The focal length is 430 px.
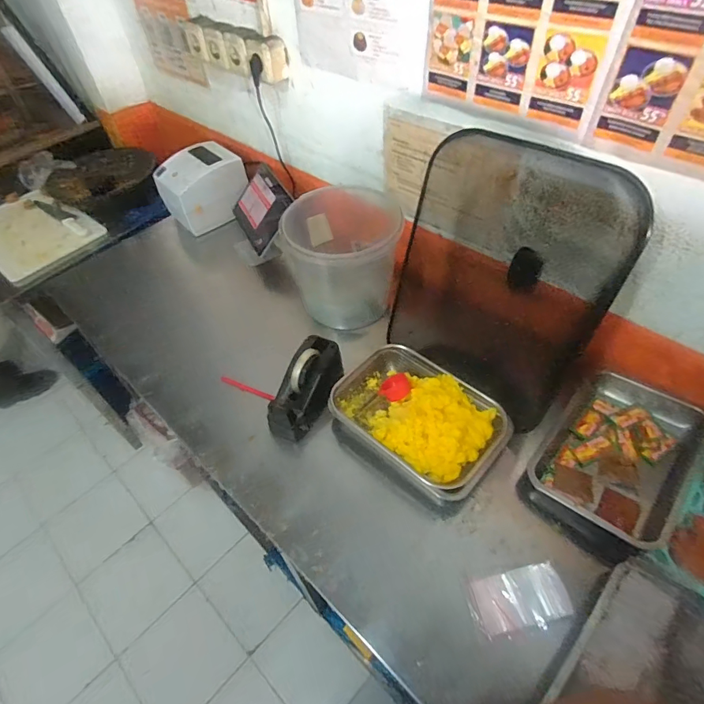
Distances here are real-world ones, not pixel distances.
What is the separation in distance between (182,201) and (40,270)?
0.453 metres

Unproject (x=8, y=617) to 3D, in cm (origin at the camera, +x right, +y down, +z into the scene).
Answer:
(-112.9, 87.1, 134.7)

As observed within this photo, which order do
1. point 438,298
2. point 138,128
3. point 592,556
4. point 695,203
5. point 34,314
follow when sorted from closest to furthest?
1. point 695,203
2. point 592,556
3. point 438,298
4. point 34,314
5. point 138,128

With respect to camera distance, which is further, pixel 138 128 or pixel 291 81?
pixel 138 128

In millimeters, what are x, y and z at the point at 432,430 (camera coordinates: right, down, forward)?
(140, 138, 754)

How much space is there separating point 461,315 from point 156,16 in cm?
114.1

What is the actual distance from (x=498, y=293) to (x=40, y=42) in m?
1.762

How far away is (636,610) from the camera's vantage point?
0.592 m

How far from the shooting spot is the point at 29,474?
63.69 inches

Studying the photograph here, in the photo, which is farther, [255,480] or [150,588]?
[150,588]

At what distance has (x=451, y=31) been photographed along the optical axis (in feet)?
2.251

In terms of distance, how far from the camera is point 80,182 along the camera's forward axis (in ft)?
4.406

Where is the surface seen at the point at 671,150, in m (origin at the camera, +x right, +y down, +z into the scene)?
(0.420, -0.265, 0.590)

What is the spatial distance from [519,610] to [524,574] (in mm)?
50

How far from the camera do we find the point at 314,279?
0.950 m

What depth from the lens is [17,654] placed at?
1233mm

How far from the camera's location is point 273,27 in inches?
35.84

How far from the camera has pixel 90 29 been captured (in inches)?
50.41

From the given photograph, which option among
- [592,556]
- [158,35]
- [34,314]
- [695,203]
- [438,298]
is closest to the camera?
[695,203]

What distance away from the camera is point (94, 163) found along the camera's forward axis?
1341 millimetres

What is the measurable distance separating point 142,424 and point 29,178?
2.817 feet

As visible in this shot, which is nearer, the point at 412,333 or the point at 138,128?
the point at 412,333

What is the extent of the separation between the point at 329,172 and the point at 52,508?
5.125 feet
